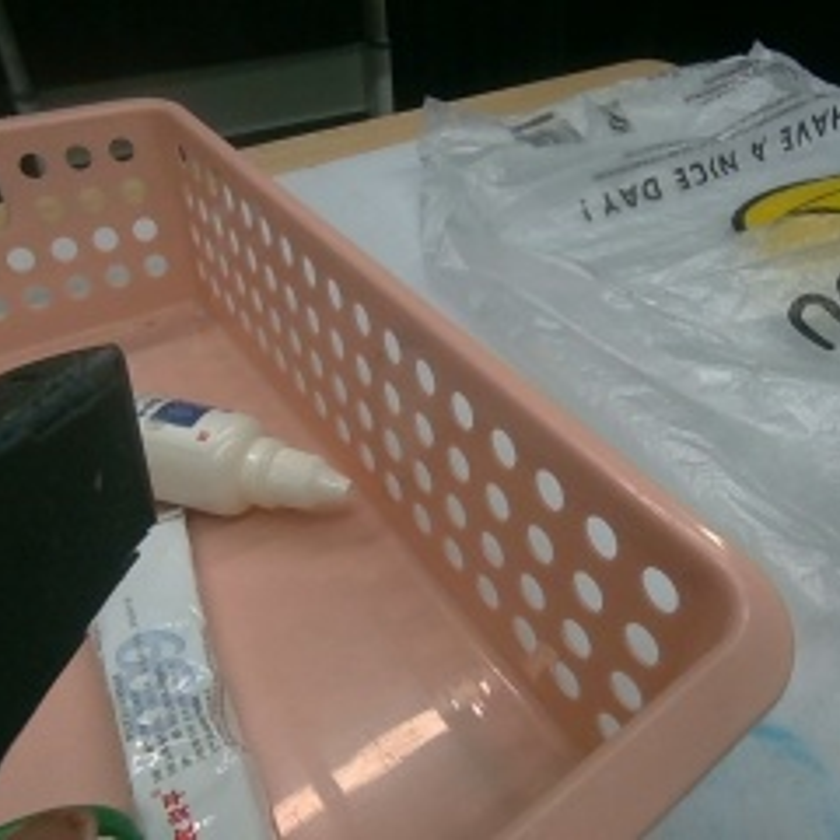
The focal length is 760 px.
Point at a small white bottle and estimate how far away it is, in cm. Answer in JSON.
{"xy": [222, 467], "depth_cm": 21.4}
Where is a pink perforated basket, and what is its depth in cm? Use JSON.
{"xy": [502, 638], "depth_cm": 19.0}
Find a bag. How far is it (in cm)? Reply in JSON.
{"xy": [715, 236], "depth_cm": 38.0}
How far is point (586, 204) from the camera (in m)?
0.398
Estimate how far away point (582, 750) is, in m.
0.174
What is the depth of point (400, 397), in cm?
19.2
